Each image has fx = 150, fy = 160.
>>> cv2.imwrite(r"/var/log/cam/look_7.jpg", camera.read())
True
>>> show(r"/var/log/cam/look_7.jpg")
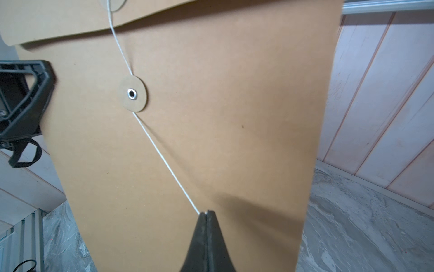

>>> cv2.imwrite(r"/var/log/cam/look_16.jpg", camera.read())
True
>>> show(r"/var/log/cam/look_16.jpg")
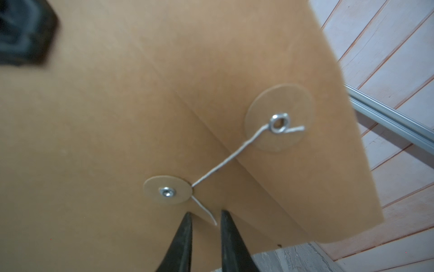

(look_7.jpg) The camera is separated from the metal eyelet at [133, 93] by 109 mm.
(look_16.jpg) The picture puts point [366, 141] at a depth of 376 mm.
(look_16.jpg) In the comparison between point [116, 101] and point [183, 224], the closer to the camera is point [116, 101].
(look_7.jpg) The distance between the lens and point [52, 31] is 109 mm.
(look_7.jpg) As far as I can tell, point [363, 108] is 365 mm from the camera.
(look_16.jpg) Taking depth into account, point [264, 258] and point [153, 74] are 504 mm apart.
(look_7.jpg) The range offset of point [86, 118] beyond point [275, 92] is 52 mm.
